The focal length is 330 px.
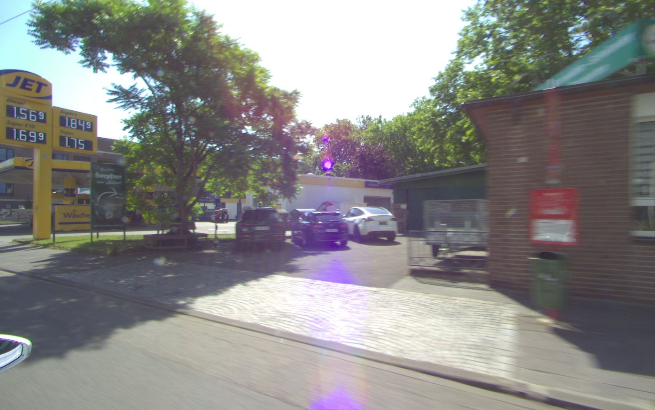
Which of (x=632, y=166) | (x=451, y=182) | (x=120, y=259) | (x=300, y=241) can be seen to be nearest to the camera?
(x=632, y=166)

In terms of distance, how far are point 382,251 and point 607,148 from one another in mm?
7392

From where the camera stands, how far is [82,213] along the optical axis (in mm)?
16151

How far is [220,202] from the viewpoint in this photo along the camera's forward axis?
179 ft

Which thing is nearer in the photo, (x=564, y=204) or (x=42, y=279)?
(x=564, y=204)

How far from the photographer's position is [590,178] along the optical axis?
562 centimetres

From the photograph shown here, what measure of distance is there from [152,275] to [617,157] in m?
9.60

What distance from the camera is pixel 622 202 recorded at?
5394mm

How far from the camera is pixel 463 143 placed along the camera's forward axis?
2053 centimetres

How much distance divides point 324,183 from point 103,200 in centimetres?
1889

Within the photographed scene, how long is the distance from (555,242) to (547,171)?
74.1 inches

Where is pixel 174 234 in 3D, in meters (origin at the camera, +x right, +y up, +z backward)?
(-5.73, -0.84, -12.49)

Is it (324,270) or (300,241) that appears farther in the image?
(300,241)

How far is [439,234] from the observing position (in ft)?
27.0

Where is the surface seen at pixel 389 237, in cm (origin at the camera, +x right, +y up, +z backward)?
(284, -115, -1552)

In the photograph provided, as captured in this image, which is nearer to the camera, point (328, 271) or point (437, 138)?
point (328, 271)

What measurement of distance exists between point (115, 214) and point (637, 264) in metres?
16.0

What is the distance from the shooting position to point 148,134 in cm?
1566

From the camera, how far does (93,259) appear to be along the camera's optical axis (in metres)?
10.5

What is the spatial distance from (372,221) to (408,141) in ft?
104

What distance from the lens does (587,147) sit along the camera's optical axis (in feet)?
18.4

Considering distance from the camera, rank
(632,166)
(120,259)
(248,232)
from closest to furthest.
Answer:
1. (632,166)
2. (120,259)
3. (248,232)

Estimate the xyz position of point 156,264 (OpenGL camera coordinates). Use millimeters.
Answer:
(-4820, -1449, -9385)
